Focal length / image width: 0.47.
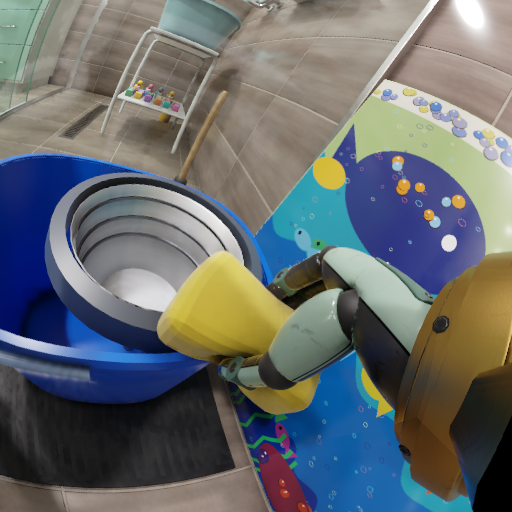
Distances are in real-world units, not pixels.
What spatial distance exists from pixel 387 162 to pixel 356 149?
2.51 inches

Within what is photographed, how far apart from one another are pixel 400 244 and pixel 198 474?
0.461m

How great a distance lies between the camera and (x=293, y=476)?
10.16 inches

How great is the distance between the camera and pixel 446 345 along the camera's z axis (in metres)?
0.032

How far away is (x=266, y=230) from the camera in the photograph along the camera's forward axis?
1.486 feet

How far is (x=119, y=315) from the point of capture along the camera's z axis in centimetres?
14.2

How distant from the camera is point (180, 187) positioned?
311mm

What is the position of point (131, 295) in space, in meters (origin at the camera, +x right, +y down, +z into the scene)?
(-0.176, 0.056, 0.303)

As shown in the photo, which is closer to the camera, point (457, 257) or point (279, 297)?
point (279, 297)

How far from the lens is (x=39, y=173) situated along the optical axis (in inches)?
8.55

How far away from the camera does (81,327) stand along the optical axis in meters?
0.345

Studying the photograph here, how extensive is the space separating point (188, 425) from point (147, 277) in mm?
268

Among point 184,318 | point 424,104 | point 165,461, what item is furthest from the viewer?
point 165,461

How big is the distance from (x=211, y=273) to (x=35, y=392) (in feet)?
1.289

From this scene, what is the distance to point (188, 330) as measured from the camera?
0.106 meters

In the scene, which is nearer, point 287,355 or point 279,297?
point 287,355

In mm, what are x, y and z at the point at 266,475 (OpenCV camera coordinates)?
(19, 387, 294)

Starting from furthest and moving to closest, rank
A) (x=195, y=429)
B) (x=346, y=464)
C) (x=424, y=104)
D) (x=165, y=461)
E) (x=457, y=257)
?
(x=195, y=429) → (x=165, y=461) → (x=424, y=104) → (x=346, y=464) → (x=457, y=257)

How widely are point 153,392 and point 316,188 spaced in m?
0.396

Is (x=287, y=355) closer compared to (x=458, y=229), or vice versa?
(x=287, y=355)

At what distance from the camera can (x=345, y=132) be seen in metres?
0.348

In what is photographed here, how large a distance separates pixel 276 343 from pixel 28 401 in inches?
16.69

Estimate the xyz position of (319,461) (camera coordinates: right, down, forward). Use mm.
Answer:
(90, 291, 240)
